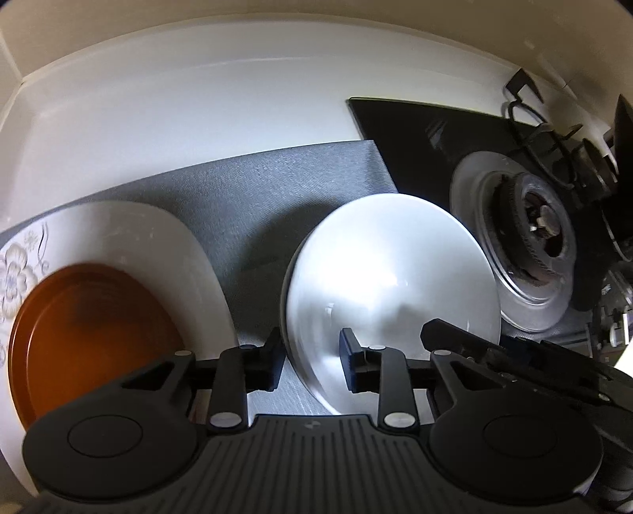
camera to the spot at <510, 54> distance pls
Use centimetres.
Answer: 29.7 centimeters
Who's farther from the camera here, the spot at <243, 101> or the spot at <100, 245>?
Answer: The spot at <243, 101>
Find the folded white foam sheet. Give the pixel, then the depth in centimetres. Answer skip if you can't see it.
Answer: skip
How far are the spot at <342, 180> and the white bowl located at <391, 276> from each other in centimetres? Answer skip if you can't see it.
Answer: 9.4 centimeters
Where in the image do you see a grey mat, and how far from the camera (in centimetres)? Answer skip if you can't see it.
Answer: <277, 189>, 21.2 centimeters
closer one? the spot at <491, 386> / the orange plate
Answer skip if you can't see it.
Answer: The spot at <491, 386>
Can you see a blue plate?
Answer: No
